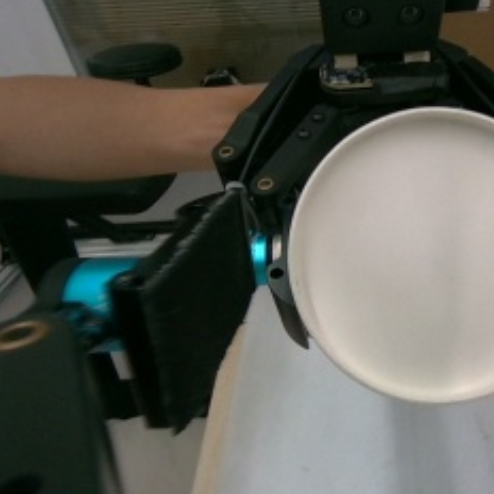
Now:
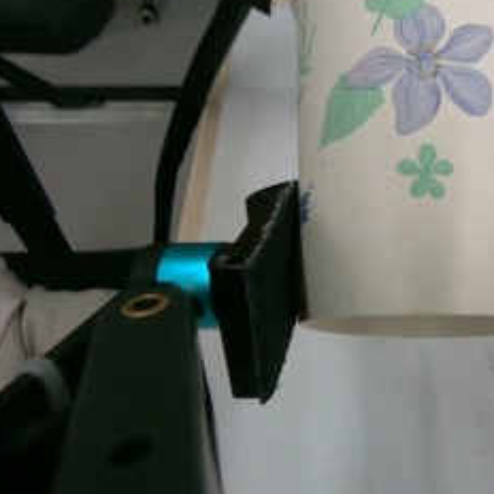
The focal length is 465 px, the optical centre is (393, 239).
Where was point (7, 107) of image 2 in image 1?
[76, 243]
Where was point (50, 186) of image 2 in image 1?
hidden
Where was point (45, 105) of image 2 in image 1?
[105, 241]
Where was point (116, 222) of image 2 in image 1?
hidden
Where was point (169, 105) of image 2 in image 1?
hidden
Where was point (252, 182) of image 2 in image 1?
hidden
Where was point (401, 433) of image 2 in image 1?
out of view
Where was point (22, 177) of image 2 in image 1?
hidden
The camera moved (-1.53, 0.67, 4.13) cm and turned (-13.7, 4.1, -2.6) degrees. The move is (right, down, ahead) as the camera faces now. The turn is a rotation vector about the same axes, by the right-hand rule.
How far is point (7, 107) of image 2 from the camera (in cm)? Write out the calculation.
Same point in image 1: (76, 243)
Lens distortion: small
Corrected for the turn = (76, 243) rotated by (13.7, -4.1, 2.6) degrees = (16, 110)
Parallax in x = 16 - 7 = 9 px, too small to triangulate
Depth by eye: about 137.0 cm
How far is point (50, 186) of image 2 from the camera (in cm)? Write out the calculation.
Same point in image 1: hidden, so can't triangulate
Depth by eye: about 118.4 cm
